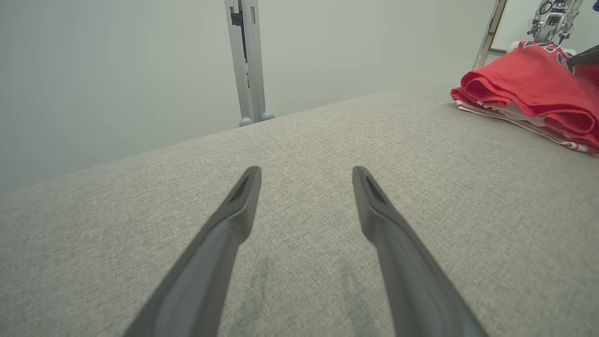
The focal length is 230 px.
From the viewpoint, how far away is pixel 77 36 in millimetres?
370

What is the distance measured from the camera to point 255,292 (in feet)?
0.39

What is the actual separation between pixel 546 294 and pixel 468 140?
0.602ft

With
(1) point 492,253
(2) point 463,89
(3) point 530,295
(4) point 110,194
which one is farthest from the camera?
(2) point 463,89

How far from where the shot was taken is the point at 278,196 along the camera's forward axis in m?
0.18

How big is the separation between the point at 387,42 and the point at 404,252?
34.08 inches

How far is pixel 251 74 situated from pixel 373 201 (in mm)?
589

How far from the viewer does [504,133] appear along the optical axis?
0.924 feet

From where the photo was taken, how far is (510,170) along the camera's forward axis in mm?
214

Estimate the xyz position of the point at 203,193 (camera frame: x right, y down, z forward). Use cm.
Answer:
(-7.5, 2.5, 17.9)

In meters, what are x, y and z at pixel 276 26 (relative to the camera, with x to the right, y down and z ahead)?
(-0.057, -0.341, 0.572)

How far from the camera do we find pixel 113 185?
7.58 inches

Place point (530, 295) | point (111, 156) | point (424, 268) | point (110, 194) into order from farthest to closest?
1. point (111, 156)
2. point (110, 194)
3. point (530, 295)
4. point (424, 268)

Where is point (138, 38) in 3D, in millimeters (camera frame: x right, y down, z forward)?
(-308, -236, 423)

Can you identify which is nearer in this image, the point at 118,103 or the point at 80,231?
the point at 80,231

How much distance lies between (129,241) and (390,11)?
2.870 feet

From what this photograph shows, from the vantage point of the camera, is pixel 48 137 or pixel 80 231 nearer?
pixel 80 231

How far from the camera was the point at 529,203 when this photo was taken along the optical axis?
17.7 centimetres

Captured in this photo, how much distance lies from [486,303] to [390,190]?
90 mm

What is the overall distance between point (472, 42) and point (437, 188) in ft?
3.74

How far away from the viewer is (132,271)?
125 millimetres

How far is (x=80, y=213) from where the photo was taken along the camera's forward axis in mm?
162

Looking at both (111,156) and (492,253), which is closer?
(492,253)
